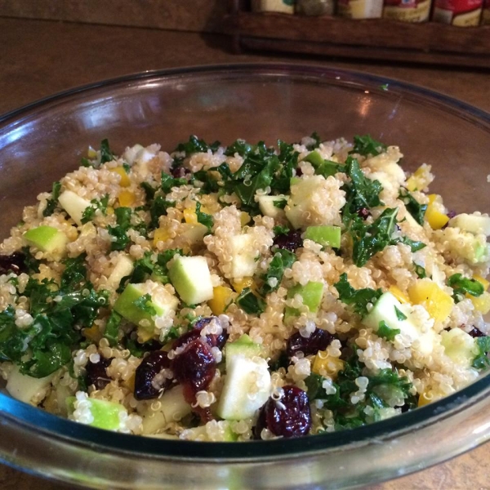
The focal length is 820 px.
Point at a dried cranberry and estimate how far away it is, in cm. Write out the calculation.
Pixel: (194, 366)
Endpoints: (193, 400), (198, 339)
Size in the image = √((198 − 193)² + (400 − 339)²) = 61 px
Actual size ≈ 1.7 cm
Depth = focal length × actual size / size in the image = 820 × 1.7 / 61 = 22.9 cm
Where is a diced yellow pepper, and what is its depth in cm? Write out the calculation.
Pixel: (431, 299)
Endpoints: (412, 284), (449, 313)
Size in the image = √((449 − 412)² + (313 − 284)²) = 47 px
Actual size ≈ 1.5 cm
Depth = focal length × actual size / size in the image = 820 × 1.5 / 47 = 26.2 cm
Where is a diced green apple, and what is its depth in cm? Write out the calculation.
Pixel: (394, 322)
Endpoints: (374, 305), (433, 344)
Size in the image = √((433 − 374)² + (344 − 305)²) = 71 px
Actual size ≈ 2.1 cm
Depth = focal length × actual size / size in the image = 820 × 2.1 / 71 = 24.3 cm
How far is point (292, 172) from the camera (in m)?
0.290
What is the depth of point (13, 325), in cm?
25.0
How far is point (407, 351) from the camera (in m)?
0.242
